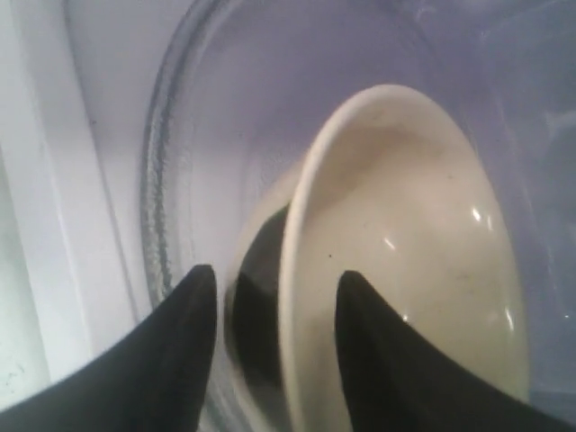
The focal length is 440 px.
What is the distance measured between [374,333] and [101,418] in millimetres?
54

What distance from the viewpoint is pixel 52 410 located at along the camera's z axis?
0.061 metres

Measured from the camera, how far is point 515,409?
64mm

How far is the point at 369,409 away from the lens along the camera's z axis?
0.099 meters

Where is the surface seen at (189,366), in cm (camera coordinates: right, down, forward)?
(-1.6, 2.9, 7.5)

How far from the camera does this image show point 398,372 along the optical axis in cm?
7.9

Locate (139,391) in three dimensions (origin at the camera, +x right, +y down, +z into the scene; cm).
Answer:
(-2.2, 2.9, 6.7)

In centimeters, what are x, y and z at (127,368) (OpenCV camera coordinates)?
(-2.6, 2.9, 7.4)

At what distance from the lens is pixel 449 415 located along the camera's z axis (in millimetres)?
62

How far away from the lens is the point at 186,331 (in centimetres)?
8.8

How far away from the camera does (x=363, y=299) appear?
10.5 centimetres

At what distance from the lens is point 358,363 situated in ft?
0.331

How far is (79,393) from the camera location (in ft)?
0.216
